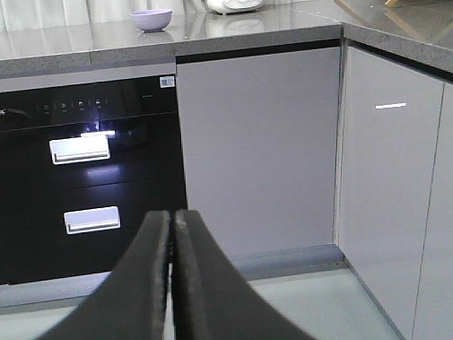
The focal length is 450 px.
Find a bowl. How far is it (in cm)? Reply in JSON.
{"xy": [152, 20], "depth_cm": 141.8}
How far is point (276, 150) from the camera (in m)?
1.357
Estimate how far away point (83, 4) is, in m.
1.765
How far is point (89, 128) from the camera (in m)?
1.276
